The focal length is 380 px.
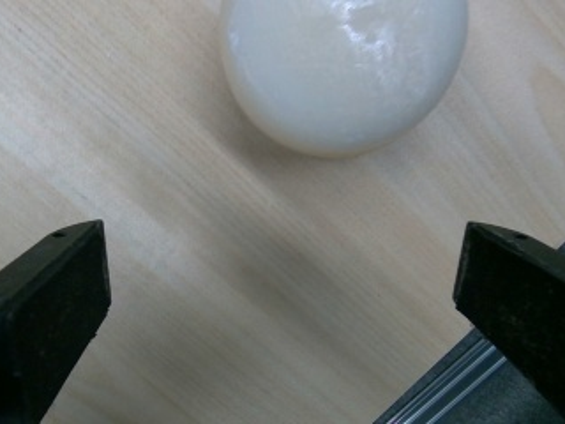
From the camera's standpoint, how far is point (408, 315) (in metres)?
0.16

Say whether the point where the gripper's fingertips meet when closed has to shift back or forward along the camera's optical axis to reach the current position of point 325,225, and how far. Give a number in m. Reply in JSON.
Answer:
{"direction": "forward", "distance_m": 0.034}

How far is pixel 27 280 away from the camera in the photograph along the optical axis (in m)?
0.06

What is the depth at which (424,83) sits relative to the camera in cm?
10.3

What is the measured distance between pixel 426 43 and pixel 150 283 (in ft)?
0.39

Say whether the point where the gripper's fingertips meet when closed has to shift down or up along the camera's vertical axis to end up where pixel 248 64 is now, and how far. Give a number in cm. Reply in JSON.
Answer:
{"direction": "up", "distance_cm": 4.6}

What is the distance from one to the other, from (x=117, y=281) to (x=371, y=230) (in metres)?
0.10

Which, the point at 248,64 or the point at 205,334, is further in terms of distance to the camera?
the point at 205,334

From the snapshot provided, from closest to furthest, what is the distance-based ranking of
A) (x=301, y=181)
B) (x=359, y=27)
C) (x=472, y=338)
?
(x=359, y=27) < (x=301, y=181) < (x=472, y=338)

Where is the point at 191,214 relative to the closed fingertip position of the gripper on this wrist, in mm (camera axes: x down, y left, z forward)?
(-8, 32, 26)

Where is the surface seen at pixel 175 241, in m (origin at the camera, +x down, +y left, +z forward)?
(0.011, 0.040, 0.140)

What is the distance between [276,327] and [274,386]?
2.7 cm

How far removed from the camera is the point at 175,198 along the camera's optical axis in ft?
0.45

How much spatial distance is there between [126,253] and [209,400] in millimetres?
71

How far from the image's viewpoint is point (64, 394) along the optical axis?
147mm

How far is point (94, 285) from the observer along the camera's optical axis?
8.3cm

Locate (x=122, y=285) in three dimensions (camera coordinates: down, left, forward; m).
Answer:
(0.028, 0.061, 0.141)

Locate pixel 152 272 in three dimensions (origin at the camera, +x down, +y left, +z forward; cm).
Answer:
(2.3, 4.9, 14.1)

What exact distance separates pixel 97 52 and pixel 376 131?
94 millimetres

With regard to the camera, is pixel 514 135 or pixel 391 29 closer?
pixel 391 29

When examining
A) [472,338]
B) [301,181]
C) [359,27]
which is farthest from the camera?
[472,338]

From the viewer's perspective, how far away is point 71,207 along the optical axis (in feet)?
0.43

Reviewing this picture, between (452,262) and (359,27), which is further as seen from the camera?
(452,262)

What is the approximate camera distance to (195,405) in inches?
6.15

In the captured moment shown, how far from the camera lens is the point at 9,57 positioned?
118 millimetres

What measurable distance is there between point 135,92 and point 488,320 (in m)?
0.12

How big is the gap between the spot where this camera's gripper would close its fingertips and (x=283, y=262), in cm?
3.6
